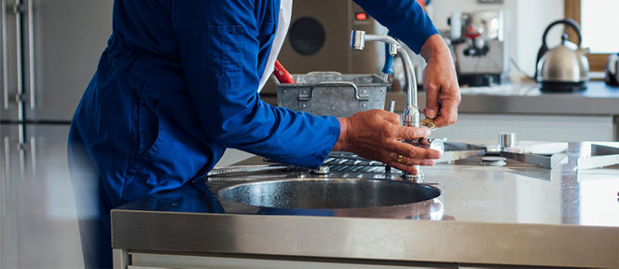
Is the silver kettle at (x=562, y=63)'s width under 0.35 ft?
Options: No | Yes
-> No
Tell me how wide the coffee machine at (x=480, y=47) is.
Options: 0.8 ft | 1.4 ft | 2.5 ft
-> 0.8 ft
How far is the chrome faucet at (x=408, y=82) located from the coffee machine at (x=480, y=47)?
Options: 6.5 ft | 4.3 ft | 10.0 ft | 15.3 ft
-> 6.5 ft
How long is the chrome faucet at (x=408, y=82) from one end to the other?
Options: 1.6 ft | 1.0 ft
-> 1.0 ft
